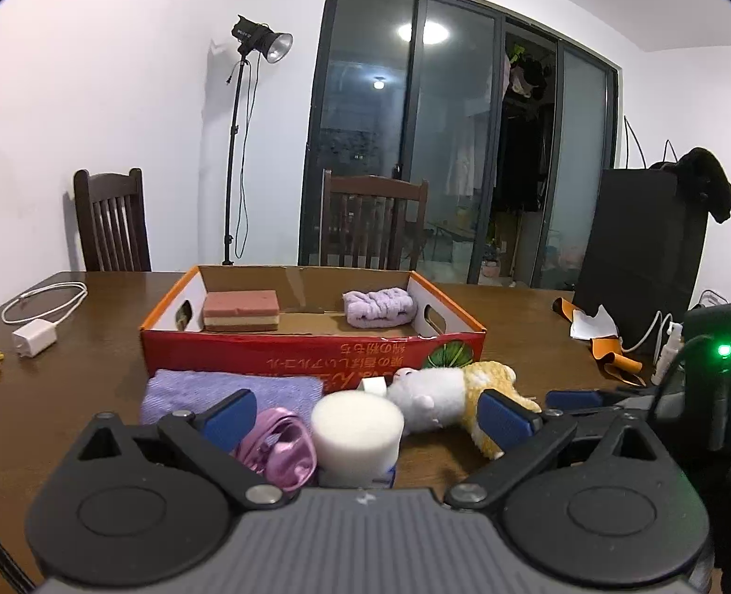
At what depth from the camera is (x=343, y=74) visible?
1.789 metres

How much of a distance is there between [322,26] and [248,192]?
111.2cm

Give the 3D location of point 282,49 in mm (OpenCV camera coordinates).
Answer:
(-412, -1229, 1385)

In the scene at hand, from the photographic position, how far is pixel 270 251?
1951mm

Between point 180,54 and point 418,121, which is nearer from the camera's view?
point 180,54

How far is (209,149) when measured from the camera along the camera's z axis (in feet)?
5.518

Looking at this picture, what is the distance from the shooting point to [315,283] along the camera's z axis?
0.510m

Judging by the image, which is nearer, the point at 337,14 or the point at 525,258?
the point at 337,14

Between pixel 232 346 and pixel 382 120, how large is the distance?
78.92 inches

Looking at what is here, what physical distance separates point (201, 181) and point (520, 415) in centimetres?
201.7

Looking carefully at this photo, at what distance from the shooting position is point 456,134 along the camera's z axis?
79.28 inches

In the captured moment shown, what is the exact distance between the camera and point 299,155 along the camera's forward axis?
180.8 centimetres

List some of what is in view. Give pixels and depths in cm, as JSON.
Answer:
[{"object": "white foam cylinder", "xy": [356, 432], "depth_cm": 20.2}, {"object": "brown table", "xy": [533, 331], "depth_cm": 53.2}, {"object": "white-and-yellow plush", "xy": [444, 392], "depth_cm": 27.3}, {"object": "lilac towel", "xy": [191, 392], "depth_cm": 23.7}, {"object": "red cardboard box", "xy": [313, 355], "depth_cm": 29.5}, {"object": "pink-and-tan sponge", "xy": [241, 310], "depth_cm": 42.4}]

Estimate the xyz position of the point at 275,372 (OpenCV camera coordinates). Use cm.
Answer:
(-7.9, 6.5, 29.3)

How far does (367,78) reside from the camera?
1.823 meters

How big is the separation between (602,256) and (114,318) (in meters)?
0.886

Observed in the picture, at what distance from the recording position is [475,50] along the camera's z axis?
1.819 m

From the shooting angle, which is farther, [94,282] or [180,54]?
[180,54]
